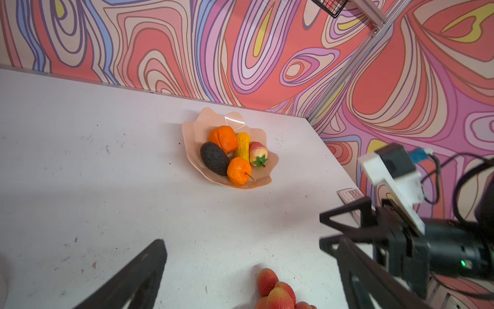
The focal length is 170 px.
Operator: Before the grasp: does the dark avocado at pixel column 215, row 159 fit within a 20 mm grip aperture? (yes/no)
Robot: no
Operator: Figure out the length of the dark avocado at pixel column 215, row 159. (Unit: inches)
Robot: Around 3.0 in long.
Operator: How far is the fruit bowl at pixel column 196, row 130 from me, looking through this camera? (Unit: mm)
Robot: The fruit bowl at pixel column 196, row 130 sits about 439 mm away.
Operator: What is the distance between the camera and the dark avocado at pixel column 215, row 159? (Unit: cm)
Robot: Approximately 38.4 cm.
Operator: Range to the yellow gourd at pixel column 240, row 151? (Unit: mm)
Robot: 449 mm or so.
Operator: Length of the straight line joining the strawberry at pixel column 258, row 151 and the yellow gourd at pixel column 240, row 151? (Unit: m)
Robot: Around 0.045 m.
